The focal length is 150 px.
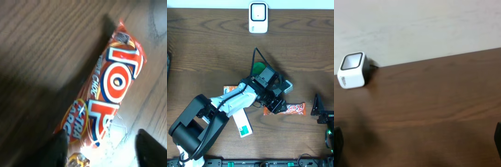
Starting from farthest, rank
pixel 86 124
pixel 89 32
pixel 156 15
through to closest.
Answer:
pixel 156 15
pixel 89 32
pixel 86 124

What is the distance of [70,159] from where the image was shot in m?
0.102

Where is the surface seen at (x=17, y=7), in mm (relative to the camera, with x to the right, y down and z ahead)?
(-47, -54, 113)

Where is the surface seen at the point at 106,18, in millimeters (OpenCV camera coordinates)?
(23, -64, 145)

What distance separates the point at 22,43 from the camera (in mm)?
113

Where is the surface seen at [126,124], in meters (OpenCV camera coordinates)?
(0.045, 0.043, 0.152)

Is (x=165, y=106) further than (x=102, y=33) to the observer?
Yes

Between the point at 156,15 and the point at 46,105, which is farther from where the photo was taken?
the point at 156,15

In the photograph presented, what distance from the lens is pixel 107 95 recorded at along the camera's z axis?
0.111 m

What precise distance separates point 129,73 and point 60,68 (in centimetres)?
5.5

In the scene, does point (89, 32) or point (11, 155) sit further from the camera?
point (89, 32)

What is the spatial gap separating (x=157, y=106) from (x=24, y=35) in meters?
0.158

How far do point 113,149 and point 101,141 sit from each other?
0.045 m

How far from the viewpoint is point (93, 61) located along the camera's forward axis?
13.7 cm

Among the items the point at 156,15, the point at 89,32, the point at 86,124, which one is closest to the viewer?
the point at 86,124

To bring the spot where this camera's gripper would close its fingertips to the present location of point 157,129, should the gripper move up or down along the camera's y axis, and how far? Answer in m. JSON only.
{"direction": "down", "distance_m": 0.021}

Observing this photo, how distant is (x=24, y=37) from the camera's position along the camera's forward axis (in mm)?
114

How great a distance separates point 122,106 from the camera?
0.151 m

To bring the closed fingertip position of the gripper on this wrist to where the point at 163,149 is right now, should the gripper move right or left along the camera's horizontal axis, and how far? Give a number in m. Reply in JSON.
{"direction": "right", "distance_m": 0.027}

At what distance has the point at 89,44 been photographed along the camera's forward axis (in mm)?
136

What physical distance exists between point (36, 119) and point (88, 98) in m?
0.042

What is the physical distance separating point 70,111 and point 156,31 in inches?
5.73

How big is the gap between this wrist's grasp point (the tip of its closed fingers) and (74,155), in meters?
0.023

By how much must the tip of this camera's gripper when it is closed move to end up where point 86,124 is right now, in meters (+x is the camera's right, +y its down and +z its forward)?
(-0.008, -0.005, 0.012)

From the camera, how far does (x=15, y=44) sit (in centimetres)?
11.2

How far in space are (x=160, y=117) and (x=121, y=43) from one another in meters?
0.112

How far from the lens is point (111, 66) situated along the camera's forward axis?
0.377 ft
